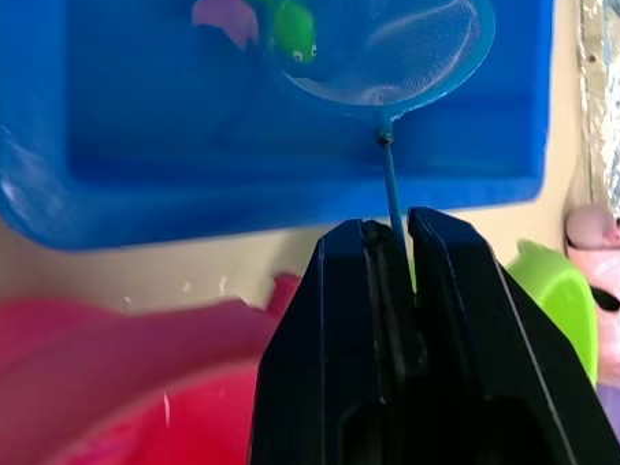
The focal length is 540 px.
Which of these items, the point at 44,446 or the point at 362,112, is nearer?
the point at 44,446

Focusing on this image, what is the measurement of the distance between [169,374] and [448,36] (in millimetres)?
131

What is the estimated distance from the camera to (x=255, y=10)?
17.5cm

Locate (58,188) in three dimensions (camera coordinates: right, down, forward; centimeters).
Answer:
(-3.9, -0.7, 8.6)

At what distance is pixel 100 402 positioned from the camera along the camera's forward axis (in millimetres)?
76

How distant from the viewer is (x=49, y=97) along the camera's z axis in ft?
0.27

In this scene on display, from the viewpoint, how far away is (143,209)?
9.6 cm

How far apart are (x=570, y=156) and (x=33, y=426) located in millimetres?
469

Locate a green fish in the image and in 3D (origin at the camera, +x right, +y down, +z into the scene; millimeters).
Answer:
(292, 26), at (-6, -68, 174)

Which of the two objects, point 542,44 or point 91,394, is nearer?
point 91,394

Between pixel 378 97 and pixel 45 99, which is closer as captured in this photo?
pixel 45 99

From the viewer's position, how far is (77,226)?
89 millimetres

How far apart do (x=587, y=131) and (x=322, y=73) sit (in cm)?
37.9

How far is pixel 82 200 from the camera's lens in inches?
3.49

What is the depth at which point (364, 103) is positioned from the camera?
16.3 cm

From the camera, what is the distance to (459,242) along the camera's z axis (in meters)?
0.07

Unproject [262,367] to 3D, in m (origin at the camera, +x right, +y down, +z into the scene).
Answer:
(-0.005, 0.015, 0.063)
